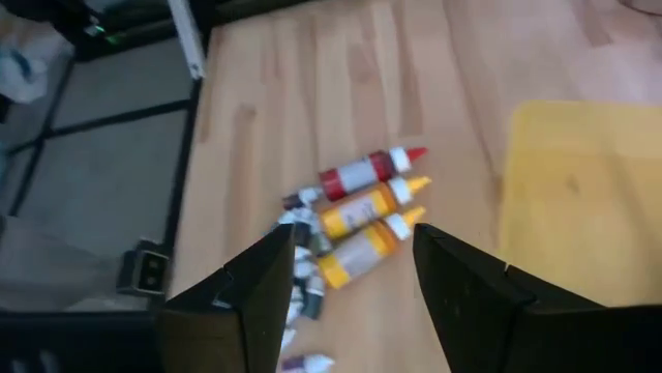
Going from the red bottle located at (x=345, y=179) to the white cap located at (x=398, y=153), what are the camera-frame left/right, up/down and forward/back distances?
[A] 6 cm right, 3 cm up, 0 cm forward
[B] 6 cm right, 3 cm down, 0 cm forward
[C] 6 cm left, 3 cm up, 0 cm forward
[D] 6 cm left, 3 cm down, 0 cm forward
A
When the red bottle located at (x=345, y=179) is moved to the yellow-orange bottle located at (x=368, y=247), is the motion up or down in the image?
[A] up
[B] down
B
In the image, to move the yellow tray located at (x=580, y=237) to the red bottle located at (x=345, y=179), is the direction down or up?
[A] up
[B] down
A
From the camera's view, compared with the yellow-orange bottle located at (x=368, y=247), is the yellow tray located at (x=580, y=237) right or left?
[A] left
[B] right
B
